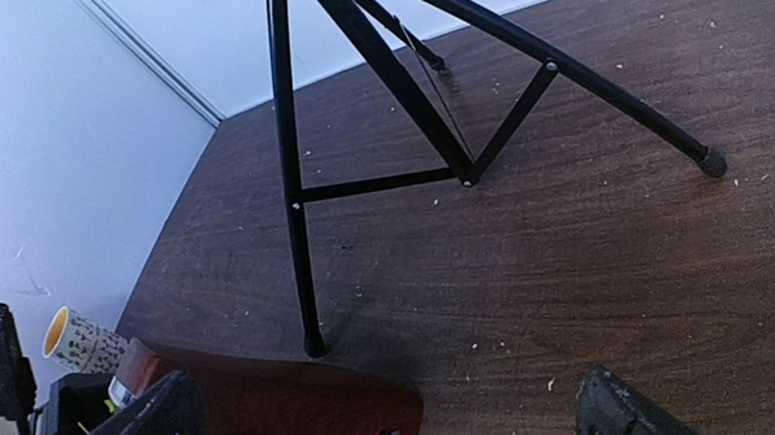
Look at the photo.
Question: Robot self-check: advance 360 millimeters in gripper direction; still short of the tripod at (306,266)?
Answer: No

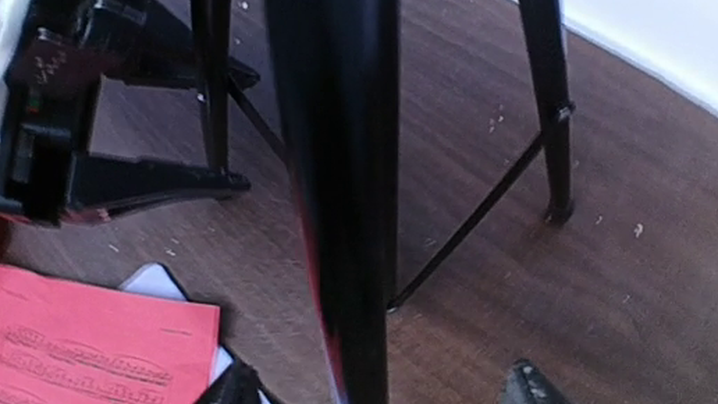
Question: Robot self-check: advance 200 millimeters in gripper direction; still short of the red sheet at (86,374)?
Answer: No

